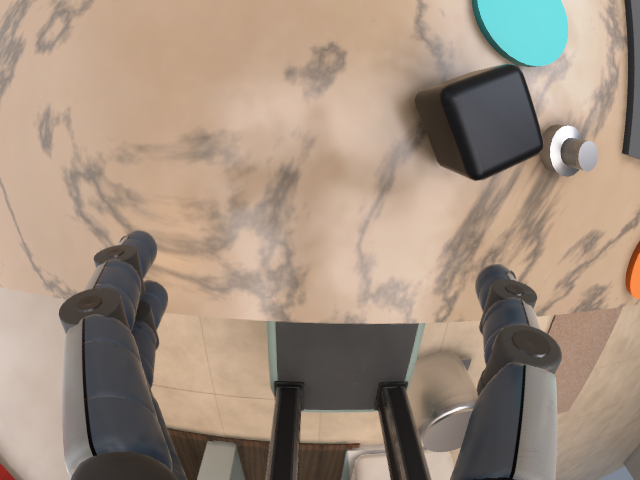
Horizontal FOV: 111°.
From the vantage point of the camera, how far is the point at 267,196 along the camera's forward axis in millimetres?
202

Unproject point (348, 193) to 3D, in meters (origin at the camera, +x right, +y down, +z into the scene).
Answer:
(0.018, -0.029, 0.202)

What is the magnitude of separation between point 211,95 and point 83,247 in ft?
0.507

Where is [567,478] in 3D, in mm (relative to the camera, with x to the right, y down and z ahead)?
(2515, 2423, 2062)

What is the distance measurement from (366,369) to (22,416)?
1.374 metres

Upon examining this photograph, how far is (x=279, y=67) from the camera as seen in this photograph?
6.85 inches

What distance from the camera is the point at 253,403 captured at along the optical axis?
4.621 ft

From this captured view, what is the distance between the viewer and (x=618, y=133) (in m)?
0.182

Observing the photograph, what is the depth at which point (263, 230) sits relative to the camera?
0.210m

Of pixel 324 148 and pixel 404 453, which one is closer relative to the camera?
pixel 324 148

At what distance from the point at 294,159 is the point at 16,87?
9.43 inches

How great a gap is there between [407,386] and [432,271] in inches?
37.92

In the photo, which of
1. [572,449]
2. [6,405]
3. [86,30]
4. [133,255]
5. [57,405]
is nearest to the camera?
[133,255]

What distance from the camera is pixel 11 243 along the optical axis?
211 mm

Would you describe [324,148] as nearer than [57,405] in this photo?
Yes

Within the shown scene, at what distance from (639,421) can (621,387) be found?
1259 mm

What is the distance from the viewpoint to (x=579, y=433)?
67.53 inches

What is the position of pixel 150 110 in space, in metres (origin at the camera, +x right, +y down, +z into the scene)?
(-0.107, -0.082, 0.180)

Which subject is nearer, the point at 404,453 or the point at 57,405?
the point at 404,453

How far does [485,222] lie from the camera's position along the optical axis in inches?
8.22

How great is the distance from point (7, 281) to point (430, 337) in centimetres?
135.3

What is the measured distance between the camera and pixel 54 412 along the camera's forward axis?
1.000 m

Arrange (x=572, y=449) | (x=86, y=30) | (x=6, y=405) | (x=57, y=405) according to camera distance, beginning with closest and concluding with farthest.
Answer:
(x=86, y=30), (x=6, y=405), (x=57, y=405), (x=572, y=449)
